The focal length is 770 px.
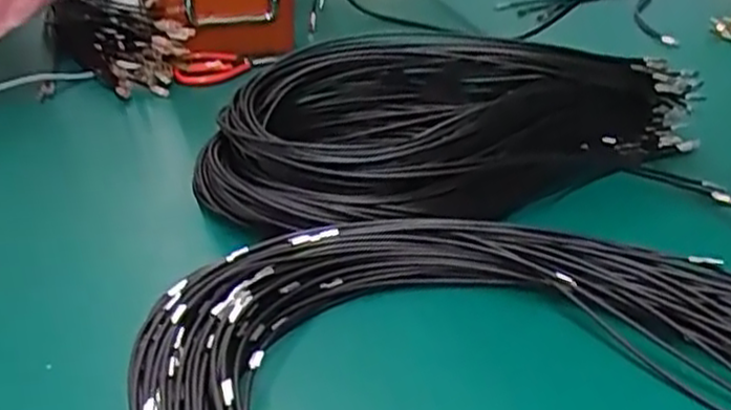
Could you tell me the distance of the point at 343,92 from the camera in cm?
72.4

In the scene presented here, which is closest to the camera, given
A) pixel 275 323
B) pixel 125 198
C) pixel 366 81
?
pixel 275 323

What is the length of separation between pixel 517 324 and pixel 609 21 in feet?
2.365

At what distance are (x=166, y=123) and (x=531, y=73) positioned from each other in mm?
425

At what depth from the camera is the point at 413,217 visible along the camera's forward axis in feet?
1.908

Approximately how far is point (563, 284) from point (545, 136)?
179 millimetres

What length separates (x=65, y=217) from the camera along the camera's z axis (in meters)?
1.072

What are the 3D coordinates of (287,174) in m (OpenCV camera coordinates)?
(-0.061, -0.024, 0.604)

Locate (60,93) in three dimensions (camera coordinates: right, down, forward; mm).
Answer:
(-329, -120, 834)

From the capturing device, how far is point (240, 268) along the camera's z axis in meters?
0.532

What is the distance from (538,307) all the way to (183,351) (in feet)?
0.798

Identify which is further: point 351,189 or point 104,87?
point 104,87

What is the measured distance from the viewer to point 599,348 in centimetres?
51.0

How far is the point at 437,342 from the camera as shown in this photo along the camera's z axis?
1.730ft

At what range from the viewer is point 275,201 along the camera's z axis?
0.596 metres

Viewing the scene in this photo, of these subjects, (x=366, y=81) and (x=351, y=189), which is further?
(x=366, y=81)

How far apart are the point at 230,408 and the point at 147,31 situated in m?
0.546

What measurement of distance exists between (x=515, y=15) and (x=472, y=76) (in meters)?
0.449

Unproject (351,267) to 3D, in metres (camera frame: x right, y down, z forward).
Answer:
(-0.010, 0.045, 0.548)

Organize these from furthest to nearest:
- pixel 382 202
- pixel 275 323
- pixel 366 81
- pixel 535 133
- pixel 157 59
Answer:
pixel 157 59
pixel 366 81
pixel 535 133
pixel 382 202
pixel 275 323

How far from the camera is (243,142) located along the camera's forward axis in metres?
0.618

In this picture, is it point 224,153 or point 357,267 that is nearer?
point 357,267

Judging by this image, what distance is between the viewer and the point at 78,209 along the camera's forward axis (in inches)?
41.63
